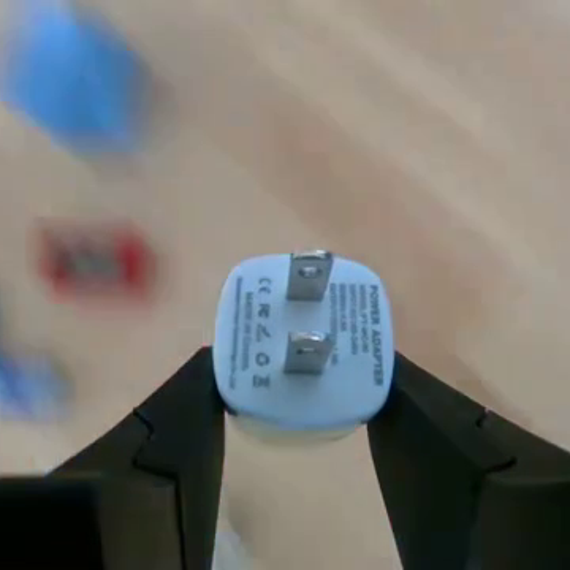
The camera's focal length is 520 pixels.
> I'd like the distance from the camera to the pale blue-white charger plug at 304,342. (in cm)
approximately 7.9 centimetres
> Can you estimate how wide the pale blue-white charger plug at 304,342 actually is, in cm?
approximately 3.0 centimetres
